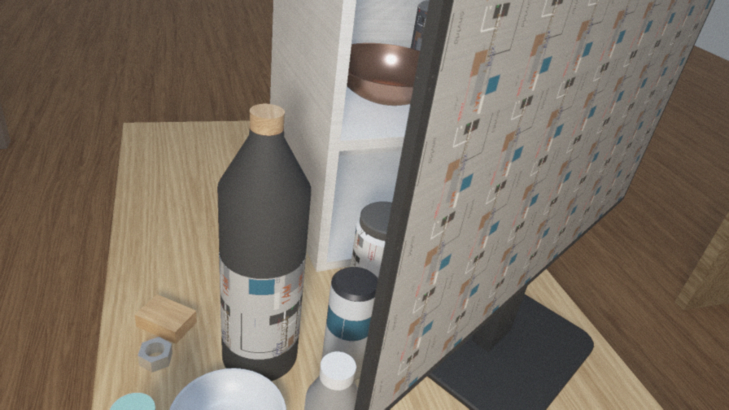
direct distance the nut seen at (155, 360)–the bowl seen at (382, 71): 0.522 m.
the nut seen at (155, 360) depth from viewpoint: 0.605 m.
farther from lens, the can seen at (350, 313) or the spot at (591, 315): The spot at (591, 315).
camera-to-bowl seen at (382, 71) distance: 0.858 m.
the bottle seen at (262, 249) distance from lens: 0.512 m.
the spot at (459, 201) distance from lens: 0.378 m.
